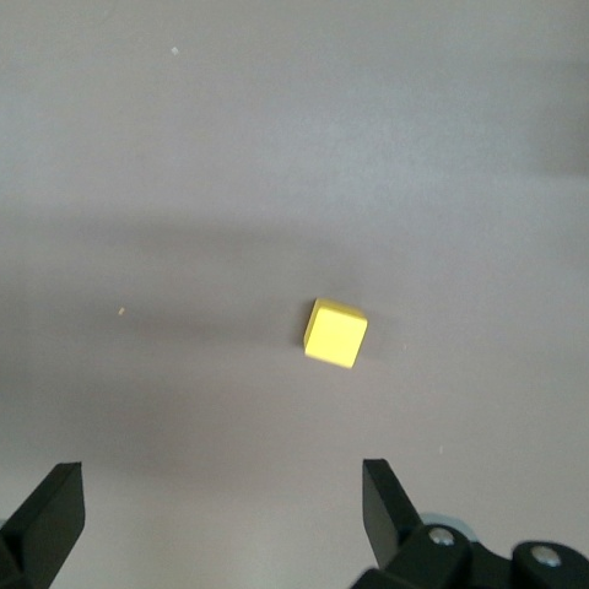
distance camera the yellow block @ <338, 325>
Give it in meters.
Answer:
Approximately 0.473 meters.
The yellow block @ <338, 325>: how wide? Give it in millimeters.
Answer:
I'd put it at 56 millimeters.
